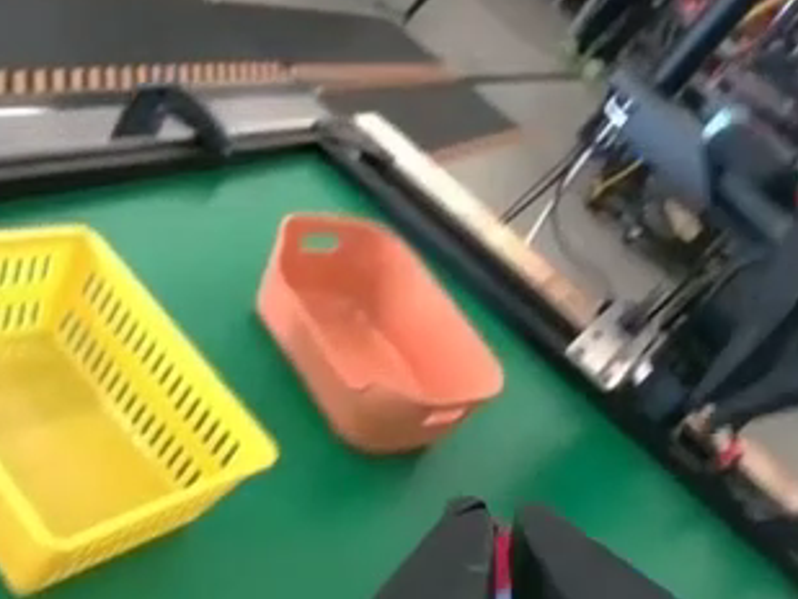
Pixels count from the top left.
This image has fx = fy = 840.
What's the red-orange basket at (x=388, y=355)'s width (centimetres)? 16.6
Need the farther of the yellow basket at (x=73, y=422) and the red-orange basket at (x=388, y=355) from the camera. red-orange basket
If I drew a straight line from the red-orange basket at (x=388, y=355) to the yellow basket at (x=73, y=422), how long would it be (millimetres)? 230
